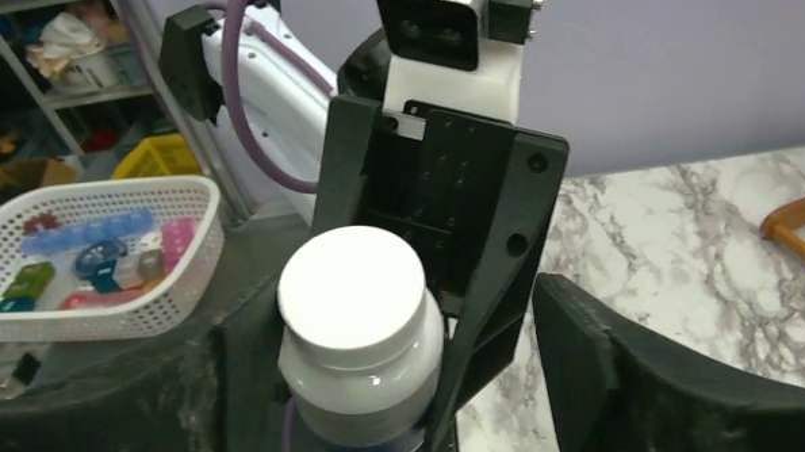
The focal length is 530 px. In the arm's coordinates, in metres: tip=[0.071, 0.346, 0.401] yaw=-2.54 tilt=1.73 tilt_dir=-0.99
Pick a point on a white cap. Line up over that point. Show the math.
White cap: pixel (353, 286)
Spot straight below the gripper: (411, 283)
Error right in the picture ≈ -0.013 m
Error up in the picture ≈ -0.007 m
Picture right, in the arm's axes = (cos(yaw), sin(yaw)) = (cos(-2.54), sin(-2.54)) = (-0.824, -0.566)
Picture up, in the arm's axes = (-sin(yaw), cos(yaw)) = (0.566, -0.824)
Move = error right * picture right + error up * picture up = -0.013 * (-0.824, -0.566) + (-0.007) * (0.566, -0.824) = (0.007, 0.013) m
New position = tip + move = (0.071, 0.346) + (0.007, 0.013) = (0.078, 0.359) m
Distance to move = sqrt(0.007^2 + 0.013^2) = 0.015 m
Lined up already (within 0.02 m)? 0.015 < 0.02, so yes
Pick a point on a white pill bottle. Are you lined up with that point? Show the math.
White pill bottle: pixel (365, 329)
Spot straight below the gripper: (411, 283)
Error right in the picture ≈ -0.009 m
Error up in the picture ≈ -0.019 m
Picture right, in the arm's axes = (cos(yaw), sin(yaw)) = (cos(-2.54), sin(-2.54)) = (-0.824, -0.566)
Picture up, in the arm's axes = (-sin(yaw), cos(yaw)) = (0.566, -0.824)
Move = error right * picture right + error up * picture up = -0.009 * (-0.824, -0.566) + (-0.019) * (0.566, -0.824) = (-0.003, 0.021) m
New position = tip + move = (0.071, 0.346) + (-0.003, 0.021) = (0.068, 0.367) m
Distance to move = sqrt((-0.003)^2 + 0.021^2) = 0.021 m
Lined up (within 0.02 m)? 0.021 >= 0.02, so no
